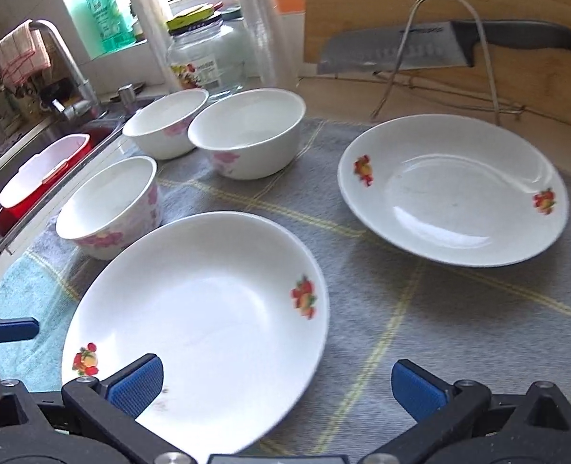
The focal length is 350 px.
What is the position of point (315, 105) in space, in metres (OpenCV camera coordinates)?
(0.037, -0.159, 0.421)

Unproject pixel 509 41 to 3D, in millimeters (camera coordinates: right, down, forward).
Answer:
(196, -177, 233)

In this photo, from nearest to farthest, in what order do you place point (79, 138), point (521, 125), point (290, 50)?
point (521, 125) → point (290, 50) → point (79, 138)

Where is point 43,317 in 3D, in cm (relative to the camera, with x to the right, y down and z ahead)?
(-22.8, 7.3, 26.9)

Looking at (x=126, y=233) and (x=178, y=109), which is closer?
(x=126, y=233)

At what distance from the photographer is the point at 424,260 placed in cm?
22.8

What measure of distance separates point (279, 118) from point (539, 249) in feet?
0.850

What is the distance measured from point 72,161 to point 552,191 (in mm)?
632

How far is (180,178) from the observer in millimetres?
361

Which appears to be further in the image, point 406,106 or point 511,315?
point 406,106

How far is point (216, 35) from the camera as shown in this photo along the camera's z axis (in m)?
0.451

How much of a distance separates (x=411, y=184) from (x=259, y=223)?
0.431ft

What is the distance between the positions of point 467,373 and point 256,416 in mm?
118

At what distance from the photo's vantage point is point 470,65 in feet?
0.906

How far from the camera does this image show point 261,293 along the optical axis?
0.228 metres

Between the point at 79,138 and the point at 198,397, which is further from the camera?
the point at 79,138

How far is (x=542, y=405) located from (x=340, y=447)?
118 millimetres

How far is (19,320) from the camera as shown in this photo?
0.189m

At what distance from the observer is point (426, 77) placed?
0.316 meters

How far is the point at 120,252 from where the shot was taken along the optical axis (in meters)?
0.275

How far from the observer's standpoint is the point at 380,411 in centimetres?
16.4

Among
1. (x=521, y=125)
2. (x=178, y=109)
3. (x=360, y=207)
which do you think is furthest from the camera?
(x=178, y=109)

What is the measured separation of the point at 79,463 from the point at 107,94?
956 mm
